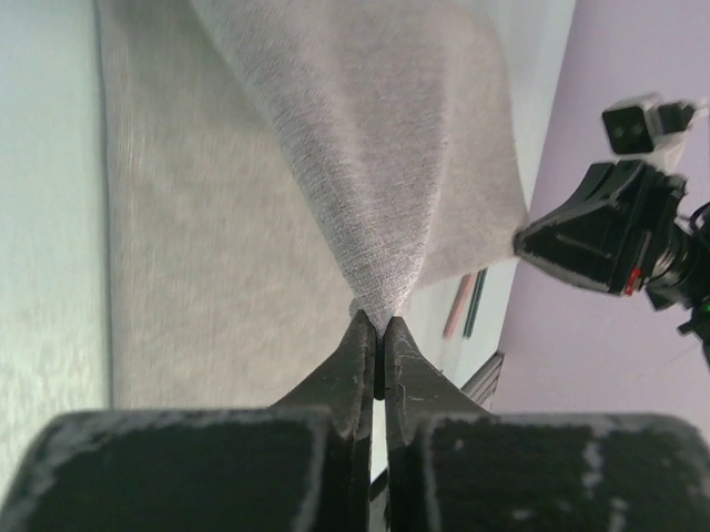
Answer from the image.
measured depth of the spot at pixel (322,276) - 0.335 m
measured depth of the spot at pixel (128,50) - 0.188 m
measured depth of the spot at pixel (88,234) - 0.196 m
